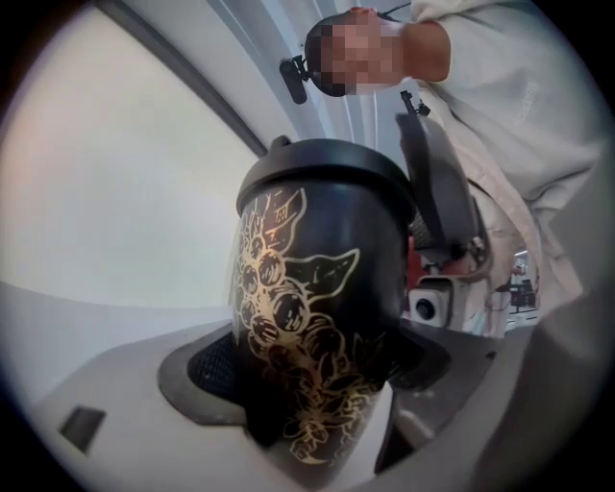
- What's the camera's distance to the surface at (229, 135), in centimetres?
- 76.5 cm.
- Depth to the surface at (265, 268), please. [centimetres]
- 6.6 cm.
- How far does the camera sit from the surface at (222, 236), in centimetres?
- 81.0 cm.
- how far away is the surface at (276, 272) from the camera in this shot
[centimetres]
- 6.4 cm.
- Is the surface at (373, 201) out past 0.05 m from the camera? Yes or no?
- Yes.
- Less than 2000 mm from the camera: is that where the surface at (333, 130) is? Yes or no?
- Yes.
